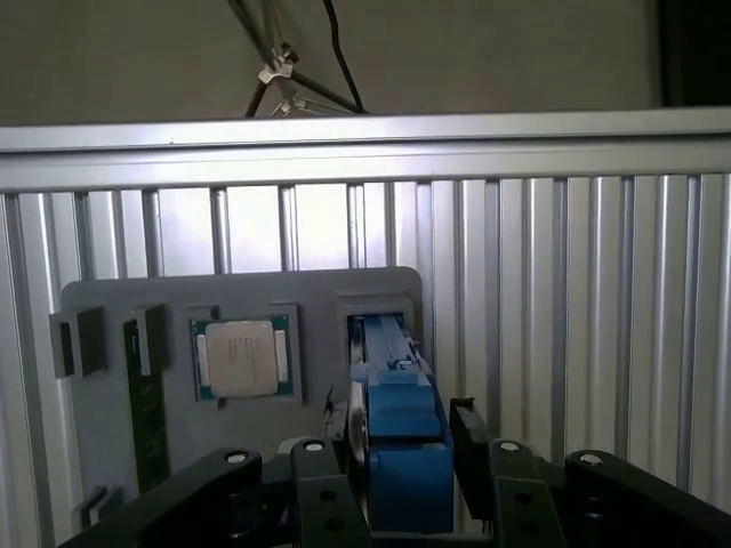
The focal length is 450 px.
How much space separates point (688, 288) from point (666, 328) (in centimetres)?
2.7

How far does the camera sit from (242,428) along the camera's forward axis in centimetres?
26.1

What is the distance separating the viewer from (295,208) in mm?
261

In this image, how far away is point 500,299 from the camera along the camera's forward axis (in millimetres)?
267

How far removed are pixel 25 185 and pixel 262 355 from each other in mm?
167

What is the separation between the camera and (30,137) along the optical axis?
0.831 feet

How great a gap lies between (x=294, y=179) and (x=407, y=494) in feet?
0.617

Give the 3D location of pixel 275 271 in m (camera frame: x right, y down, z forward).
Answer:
(-0.050, -0.005, 0.257)

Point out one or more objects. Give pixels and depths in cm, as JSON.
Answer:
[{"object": "thin green memory stick", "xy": [142, 399], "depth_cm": 24.0}, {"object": "chip", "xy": [243, 359], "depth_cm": 24.5}, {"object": "disk", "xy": [395, 377], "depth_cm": 15.5}]

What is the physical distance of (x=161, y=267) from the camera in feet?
0.861

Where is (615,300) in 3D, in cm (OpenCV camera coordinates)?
(15.0, 1.2, 26.9)

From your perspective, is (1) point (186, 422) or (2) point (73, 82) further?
(2) point (73, 82)

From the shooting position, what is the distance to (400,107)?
102.5 centimetres

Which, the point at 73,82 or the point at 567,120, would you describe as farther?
the point at 73,82

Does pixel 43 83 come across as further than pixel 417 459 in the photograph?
Yes

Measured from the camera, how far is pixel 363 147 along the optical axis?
10.21 inches

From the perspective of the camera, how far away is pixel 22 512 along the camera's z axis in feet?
0.887

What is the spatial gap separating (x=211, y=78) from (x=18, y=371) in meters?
0.932
